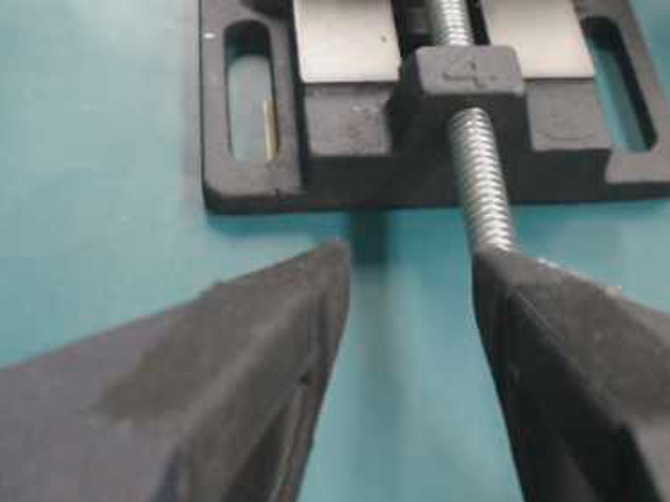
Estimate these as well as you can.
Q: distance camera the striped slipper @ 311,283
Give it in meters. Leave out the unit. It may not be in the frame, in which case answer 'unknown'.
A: unknown
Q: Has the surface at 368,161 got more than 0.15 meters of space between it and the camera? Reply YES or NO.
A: YES.
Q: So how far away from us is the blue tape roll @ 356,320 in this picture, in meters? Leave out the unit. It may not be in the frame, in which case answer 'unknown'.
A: unknown
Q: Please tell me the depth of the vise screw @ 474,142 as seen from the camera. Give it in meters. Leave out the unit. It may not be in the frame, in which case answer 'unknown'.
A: 0.339
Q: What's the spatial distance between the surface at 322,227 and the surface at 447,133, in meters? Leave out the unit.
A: 0.054
